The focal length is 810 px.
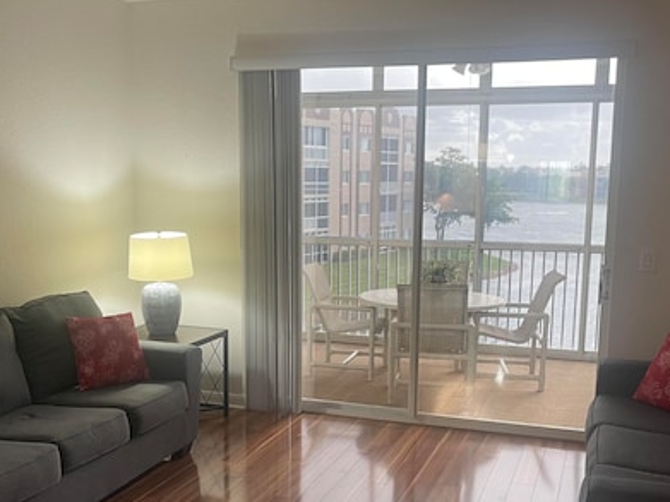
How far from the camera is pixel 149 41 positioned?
5.40 metres

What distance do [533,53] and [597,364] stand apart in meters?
1.79

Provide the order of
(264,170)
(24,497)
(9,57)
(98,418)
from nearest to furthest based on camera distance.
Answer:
(24,497) < (98,418) < (9,57) < (264,170)

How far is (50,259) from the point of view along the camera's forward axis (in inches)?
185

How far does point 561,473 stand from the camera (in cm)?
428

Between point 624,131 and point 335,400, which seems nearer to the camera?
point 624,131

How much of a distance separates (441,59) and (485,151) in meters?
0.60

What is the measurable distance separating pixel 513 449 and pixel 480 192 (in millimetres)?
1529

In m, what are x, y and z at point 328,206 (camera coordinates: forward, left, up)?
(5.25, 0.04, 0.28)

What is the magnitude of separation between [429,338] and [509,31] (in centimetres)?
188

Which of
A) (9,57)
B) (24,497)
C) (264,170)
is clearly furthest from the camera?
(264,170)

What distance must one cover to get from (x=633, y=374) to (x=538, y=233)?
1.06 m

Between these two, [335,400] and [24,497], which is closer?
[24,497]

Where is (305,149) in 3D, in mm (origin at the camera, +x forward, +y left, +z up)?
(5214, 185, 636)

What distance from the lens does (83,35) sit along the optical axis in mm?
4971

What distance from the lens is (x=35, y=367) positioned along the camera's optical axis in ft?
13.4

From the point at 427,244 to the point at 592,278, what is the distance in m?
0.99

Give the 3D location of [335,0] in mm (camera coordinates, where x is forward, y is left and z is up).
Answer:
(4962, 1, 1482)

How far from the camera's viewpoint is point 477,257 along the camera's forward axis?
4.99m

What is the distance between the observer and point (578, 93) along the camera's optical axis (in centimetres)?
470

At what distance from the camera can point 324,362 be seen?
17.8 ft

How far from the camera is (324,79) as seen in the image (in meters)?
5.15
